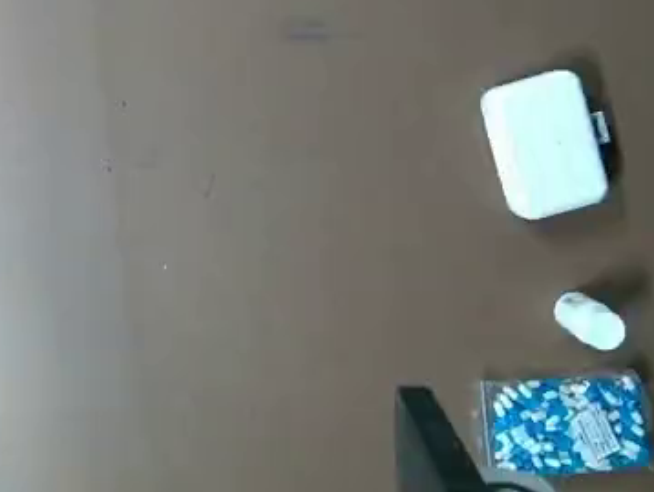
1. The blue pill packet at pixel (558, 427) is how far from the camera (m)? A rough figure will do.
0.58 metres
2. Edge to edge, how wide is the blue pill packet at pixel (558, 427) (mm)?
79 millimetres
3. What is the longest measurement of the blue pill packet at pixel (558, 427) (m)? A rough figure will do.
0.14 metres
